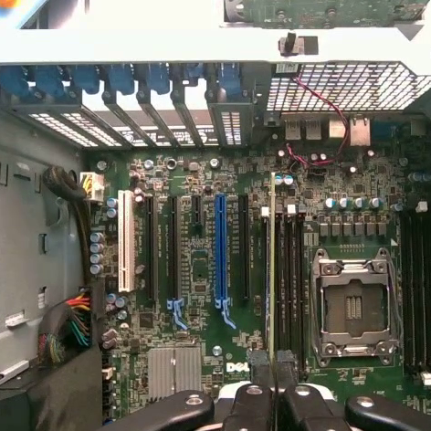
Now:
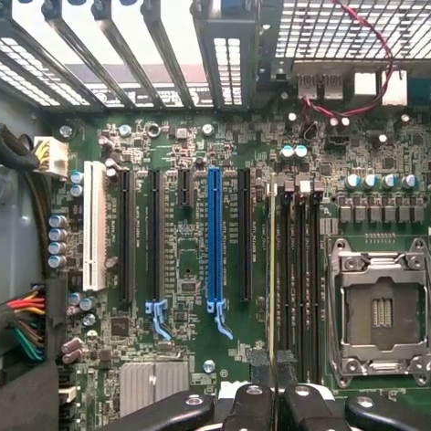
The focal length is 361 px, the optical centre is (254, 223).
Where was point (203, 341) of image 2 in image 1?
[212, 330]
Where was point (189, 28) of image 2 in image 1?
[203, 106]
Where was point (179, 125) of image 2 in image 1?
[191, 159]
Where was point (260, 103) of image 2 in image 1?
[256, 139]
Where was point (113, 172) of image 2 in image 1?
[140, 198]
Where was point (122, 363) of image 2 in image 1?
[149, 349]
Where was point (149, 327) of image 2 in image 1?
[169, 320]
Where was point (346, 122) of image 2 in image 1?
[324, 157]
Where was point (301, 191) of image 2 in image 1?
[288, 212]
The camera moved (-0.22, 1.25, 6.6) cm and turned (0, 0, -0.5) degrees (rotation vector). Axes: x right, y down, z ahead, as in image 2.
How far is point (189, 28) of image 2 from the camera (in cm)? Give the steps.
Same point in image 1: (203, 106)
Lens distortion: small
Without the rotation = (203, 106) rotated by (0, 0, 0.5) degrees = (204, 106)
Shift in y = 106 - 28 = 78 px
Pixels from centre = 106 - 223 = -117 px
Depth = (focal length * move down - pixels from centre * move ahead) / shift = (361 * 1.25 - (-117) * 6.6) / 78 = (451.25 - (-772.2)) / 78 = 1223.45 / 78 = 15.7 cm
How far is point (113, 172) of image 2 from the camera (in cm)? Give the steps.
Same point in image 1: (140, 198)
Lens distortion: small
Without the rotation = (140, 198) rotated by (0, 0, 0.5) degrees = (140, 197)
Shift in x = 140 - 113 = 27 px
Pixels from centre = 140 - 254 = -114 px
Depth = (focal length * move right - pixels from centre * move ahead) / shift = (361 * (-0.22) - (-114) * 6.6) / 27 = (-79.42 - (-752.4)) / 27 = 672.98 / 27 = 24.9 cm
